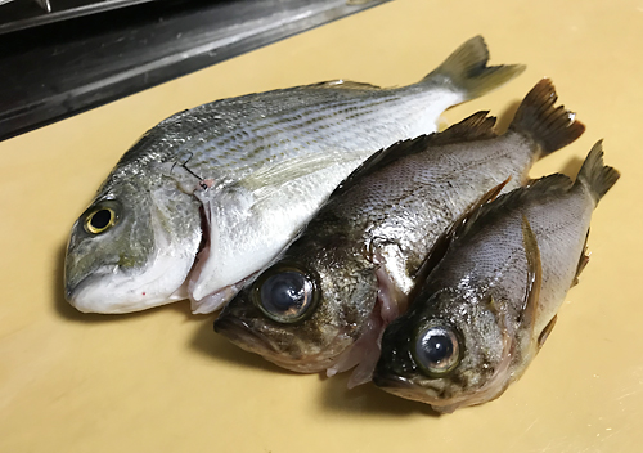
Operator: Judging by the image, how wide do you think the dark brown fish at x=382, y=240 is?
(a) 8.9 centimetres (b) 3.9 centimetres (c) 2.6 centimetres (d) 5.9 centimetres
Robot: (d) 5.9 centimetres
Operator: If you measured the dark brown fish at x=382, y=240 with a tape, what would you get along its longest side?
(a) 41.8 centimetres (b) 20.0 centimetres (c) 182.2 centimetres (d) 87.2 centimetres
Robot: (b) 20.0 centimetres
